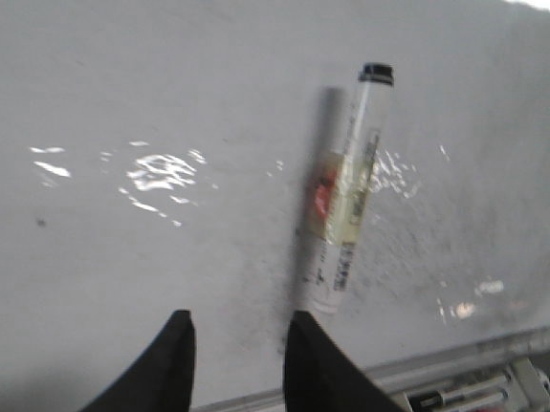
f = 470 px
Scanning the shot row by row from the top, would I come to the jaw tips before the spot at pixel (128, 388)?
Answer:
Yes
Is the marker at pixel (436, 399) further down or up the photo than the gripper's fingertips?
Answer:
Down
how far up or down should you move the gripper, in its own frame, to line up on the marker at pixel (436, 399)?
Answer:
Down by 0.272 m
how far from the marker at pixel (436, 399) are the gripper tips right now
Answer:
Approx. 0.437 m
